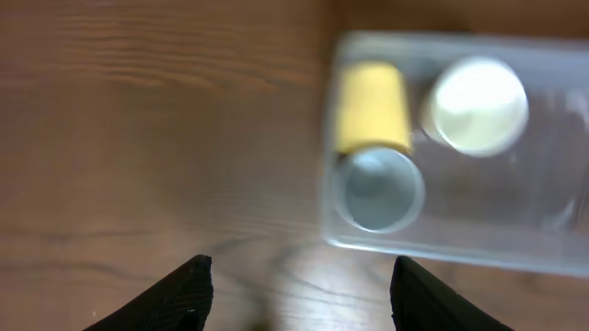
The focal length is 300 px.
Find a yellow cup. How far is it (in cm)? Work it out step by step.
Position in the image: (373, 124)
Edges: (338, 107), (407, 107)
Apparent size = 407 - 338 = 69 px
Physical size ≈ 6.7 cm
Depth = focal length · physical size / apparent size = 300 · 6.7 / 69 = 29.1 cm
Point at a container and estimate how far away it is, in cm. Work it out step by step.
Position in the image: (502, 219)
Edges: (453, 260), (465, 36)
Apparent size = √((465 - 453)² + (260 - 36)²) = 224 px
Physical size ≈ 26.7 cm
Depth = focal length · physical size / apparent size = 300 · 26.7 / 224 = 35.8 cm
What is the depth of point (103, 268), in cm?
39.1
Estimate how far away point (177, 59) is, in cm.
36.1
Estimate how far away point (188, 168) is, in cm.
37.3
